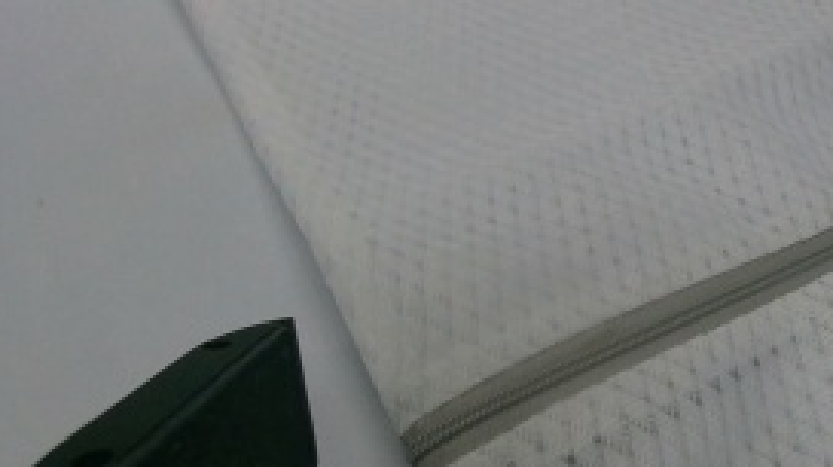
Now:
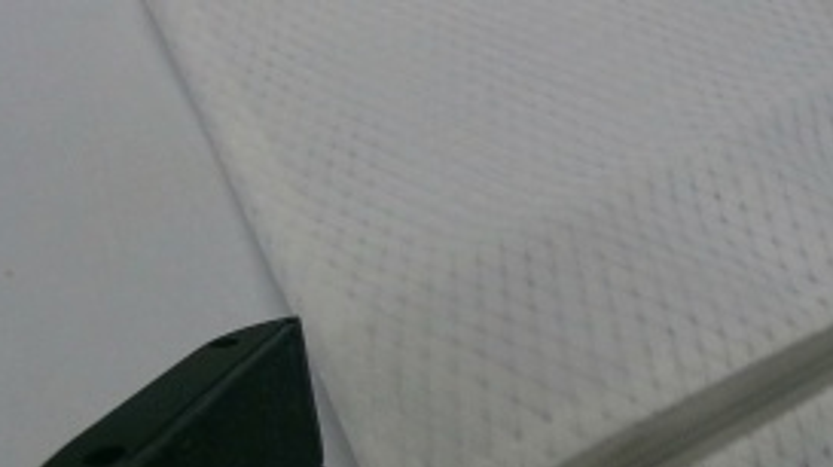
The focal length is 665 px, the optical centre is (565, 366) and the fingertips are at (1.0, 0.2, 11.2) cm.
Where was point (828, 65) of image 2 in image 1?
[788, 33]
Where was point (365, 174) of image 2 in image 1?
[366, 121]
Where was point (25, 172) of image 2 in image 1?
[53, 117]
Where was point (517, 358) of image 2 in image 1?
[502, 268]
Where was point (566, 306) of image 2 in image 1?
[546, 227]
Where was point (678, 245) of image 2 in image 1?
[648, 181]
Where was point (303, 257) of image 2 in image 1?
[310, 187]
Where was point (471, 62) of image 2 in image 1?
[464, 28]
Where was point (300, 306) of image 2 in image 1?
[308, 227]
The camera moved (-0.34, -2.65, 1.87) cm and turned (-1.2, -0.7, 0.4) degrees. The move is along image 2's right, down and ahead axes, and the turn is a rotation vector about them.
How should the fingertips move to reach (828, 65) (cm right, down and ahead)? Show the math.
In image 1: (788, 33)
Lens distortion: small
With the camera's turn undone = (788, 33) rotated by (1.2, 0.7, -0.4) degrees = (797, 12)
Disparity in y = 12 - 65 = -53 px
Pixels from centre = 12 - 366 = -354 px
Depth = (focal length * move down - pixels from centre * move ahead) / disparity = (665 * (-2.65) - (-354) * 1.87) / (-53) = (-1762.25 - (-661.98)) / (-53) = -1100.27 / (-53) = 20.8 cm
Right of the camera = (x - centre x) * depth / focal length = (828 - 565) * 20.8 / 665 = 8.2 cm
Down from the camera = (y - centre y) * depth / focal length = (65 - 366) * 20.8 / 665 = -9.4 cm
From the fingertips = (right, down, depth) - fingertips = (8.2, -9.4, 20.8) - (1.0, 0.2, 11.2) = (7.2, -9.6, 9.6) cm
Between the fingers? no
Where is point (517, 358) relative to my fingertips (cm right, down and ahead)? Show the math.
In image 1: (502, 268)
Lens distortion: small
With the camera's turn undone = (502, 268) rotated by (1.2, 0.7, -0.4) degrees = (509, 254)
Disparity in y = 254 - 358 = -104 px
Pixels from centre = 254 - 366 = -112 px
Depth = (focal length * move down - pixels from centre * move ahead) / disparity = (665 * (-2.65) - (-112) * 1.87) / (-104) = (-1762.25 - (-209.44)) / (-104) = -1552.81 / (-104) = 14.9 cm
Right of the camera = (x - centre x) * depth / focal length = (517 - 565) * 14.9 / 665 = -1.1 cm
Down from the camera = (y - centre y) * depth / focal length = (358 - 366) * 14.9 / 665 = -0.2 cm
From the fingertips = (right, down, depth) - fingertips = (-1.1, -0.2, 14.9) - (1.0, 0.2, 11.2) = (-2.1, -0.4, 3.7) cm
Between the fingers? no
